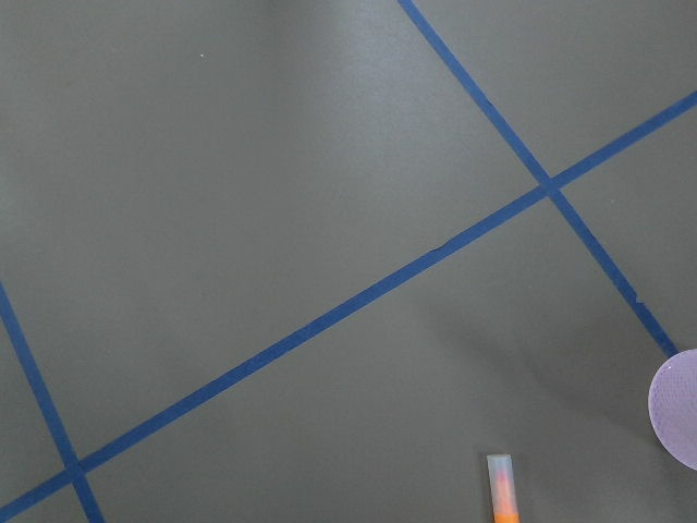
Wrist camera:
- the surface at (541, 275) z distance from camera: 14.5 inches
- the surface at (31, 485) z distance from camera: 13.8 inches
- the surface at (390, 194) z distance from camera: 15.2 inches
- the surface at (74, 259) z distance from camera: 15.2 inches
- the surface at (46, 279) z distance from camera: 15.1 inches
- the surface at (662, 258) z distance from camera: 14.5 inches
